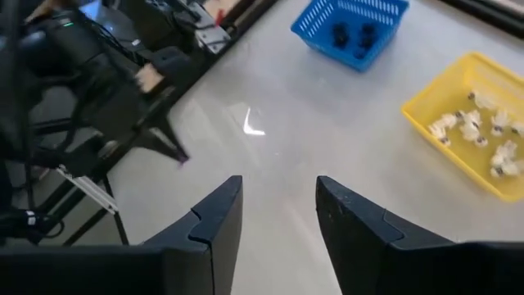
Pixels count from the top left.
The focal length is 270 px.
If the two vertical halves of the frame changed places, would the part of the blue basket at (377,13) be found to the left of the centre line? yes
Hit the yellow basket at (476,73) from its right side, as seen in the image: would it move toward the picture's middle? yes
